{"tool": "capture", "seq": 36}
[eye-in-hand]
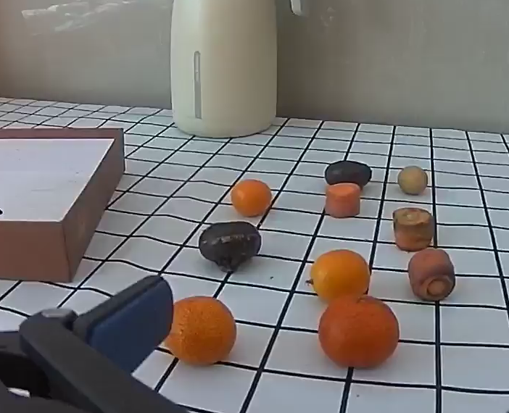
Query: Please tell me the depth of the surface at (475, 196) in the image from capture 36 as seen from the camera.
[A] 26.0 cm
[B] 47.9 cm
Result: B
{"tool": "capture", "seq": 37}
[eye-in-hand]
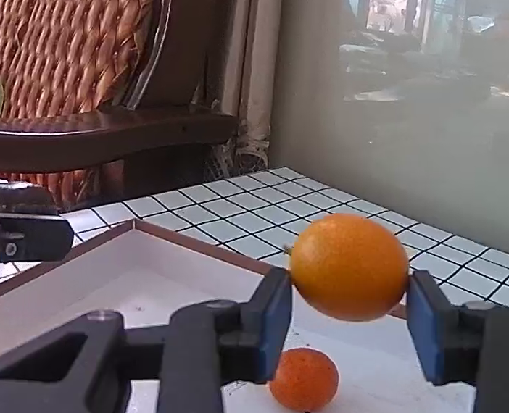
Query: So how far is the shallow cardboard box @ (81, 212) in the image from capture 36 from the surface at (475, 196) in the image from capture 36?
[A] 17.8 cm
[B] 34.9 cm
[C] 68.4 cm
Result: B
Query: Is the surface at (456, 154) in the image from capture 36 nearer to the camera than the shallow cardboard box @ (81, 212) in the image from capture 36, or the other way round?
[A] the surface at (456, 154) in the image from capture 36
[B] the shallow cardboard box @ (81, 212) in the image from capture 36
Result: B
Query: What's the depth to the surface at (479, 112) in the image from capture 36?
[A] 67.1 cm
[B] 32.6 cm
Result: A
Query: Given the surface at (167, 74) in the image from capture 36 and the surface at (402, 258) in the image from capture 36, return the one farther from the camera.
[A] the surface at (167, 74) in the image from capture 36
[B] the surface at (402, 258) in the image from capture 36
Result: A
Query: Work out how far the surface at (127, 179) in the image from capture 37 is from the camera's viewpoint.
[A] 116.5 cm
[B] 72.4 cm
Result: B
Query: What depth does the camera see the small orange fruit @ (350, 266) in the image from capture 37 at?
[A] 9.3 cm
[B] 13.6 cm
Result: B
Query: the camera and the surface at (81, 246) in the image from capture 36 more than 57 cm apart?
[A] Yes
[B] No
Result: B
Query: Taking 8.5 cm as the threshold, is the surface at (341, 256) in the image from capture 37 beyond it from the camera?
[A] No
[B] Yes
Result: B
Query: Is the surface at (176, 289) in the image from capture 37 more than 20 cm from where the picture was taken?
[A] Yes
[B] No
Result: A
